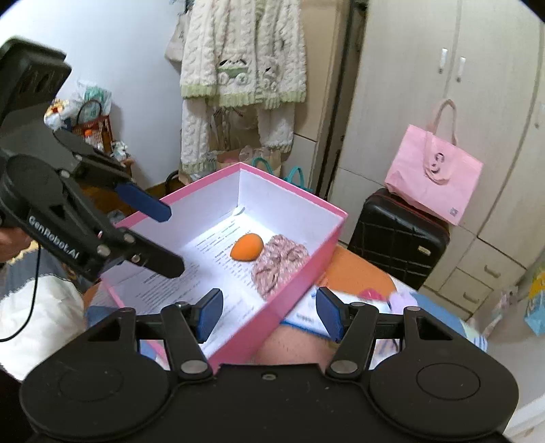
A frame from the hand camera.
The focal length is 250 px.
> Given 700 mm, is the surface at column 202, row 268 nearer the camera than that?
Yes
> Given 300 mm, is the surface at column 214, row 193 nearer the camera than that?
No
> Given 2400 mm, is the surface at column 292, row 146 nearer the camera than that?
Yes
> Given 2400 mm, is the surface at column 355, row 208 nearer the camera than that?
Yes
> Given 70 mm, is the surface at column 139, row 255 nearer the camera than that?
No
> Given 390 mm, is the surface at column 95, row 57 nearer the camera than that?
No
